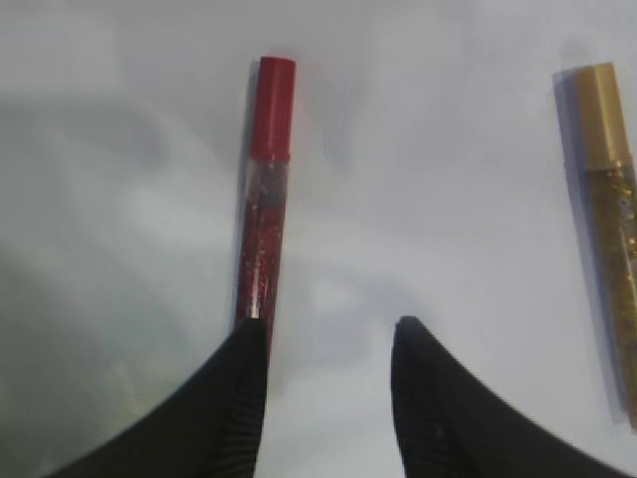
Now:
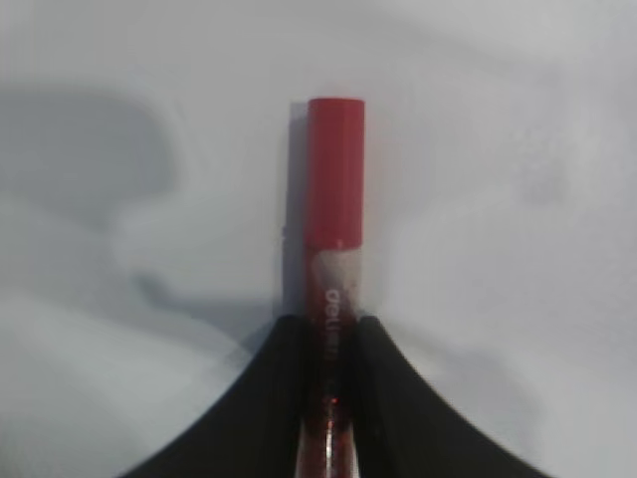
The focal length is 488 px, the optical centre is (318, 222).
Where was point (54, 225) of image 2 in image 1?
[113, 163]
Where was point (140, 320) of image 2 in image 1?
[172, 225]
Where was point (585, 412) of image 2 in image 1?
[483, 280]
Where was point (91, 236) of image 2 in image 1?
[137, 169]
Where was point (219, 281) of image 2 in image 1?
[222, 197]
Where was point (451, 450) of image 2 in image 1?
on the gripper
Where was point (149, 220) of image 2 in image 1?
[174, 157]
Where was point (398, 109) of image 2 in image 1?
[335, 70]
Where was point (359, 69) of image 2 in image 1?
[307, 44]
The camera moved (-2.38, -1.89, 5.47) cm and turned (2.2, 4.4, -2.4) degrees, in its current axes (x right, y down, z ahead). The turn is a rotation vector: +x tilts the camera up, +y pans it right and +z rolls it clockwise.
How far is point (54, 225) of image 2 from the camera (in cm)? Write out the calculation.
Match in image 1: (113, 163)
Lens distortion: small
With the camera's turn undone = (113, 163) rotated by (-2.2, -4.4, 2.4) degrees = (71, 171)
Shift in y = 171 − 225 = -54 px
Pixels from centre = 171 − 222 = -51 px
Depth = (focal length × move down − pixels from centre × move ahead) ÷ shift = (488 × (-1.89) − (-51) × 5.47) ÷ (-54) = (-922.32 − (-278.97)) ÷ (-54) = -643.35 ÷ (-54) = 11.9 cm
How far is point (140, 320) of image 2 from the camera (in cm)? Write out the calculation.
Match in image 1: (172, 225)
Lens distortion: small
With the camera's turn undone = (172, 225) rotated by (-2.2, -4.4, 2.4) degrees = (130, 237)
Shift in y = 237 − 320 = -83 px
Pixels from centre = 237 − 222 = 15 px
Depth = (focal length × move down − pixels from centre × move ahead) ÷ shift = (488 × (-1.89) − 15 × 5.47) ÷ (-83) = (-922.32 − 82.05) ÷ (-83) = -1004.37 ÷ (-83) = 12.1 cm
